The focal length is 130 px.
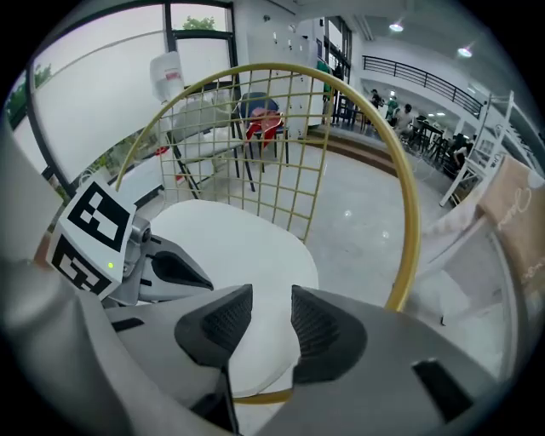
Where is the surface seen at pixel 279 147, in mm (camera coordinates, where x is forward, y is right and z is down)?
(1748, 119, -1106)

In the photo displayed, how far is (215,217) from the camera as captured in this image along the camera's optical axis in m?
0.263

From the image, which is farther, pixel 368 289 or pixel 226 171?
pixel 226 171

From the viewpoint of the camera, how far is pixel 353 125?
8.410 feet

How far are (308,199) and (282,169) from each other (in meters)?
0.576

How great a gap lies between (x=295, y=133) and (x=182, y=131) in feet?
5.931

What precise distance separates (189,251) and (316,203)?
38.59 inches

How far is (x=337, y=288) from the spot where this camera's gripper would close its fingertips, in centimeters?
65.7

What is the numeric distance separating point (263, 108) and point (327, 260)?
1575mm

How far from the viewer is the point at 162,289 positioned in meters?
0.103

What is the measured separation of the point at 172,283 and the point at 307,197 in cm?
107.7

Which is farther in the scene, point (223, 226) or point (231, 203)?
point (231, 203)

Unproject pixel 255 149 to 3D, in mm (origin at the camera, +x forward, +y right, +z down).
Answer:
(1615, -216, -997)

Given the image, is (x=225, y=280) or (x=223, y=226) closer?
(x=225, y=280)

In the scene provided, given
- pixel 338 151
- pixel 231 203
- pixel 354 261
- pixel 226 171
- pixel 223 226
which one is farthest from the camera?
pixel 338 151

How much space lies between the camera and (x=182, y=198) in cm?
112.1

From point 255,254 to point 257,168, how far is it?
4.754 ft

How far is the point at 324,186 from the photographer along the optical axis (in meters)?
1.175

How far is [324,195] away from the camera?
1.076 m

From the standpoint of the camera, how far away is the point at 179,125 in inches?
28.50

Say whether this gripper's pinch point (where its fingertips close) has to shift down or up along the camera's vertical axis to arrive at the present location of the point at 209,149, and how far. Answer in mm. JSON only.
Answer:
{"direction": "up", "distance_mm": 524}

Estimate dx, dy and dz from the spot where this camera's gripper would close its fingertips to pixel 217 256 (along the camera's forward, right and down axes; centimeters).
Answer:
(9.9, -8.5, 0.5)

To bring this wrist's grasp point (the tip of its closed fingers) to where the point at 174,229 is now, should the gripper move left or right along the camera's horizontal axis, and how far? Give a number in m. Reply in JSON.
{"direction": "left", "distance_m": 0.204}

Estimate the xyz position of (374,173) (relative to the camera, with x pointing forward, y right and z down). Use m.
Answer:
(1.380, 1.358, -0.651)

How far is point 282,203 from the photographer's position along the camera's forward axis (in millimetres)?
1039

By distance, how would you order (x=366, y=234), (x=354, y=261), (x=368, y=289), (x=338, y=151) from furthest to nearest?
(x=338, y=151)
(x=366, y=234)
(x=354, y=261)
(x=368, y=289)

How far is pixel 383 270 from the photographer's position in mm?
604
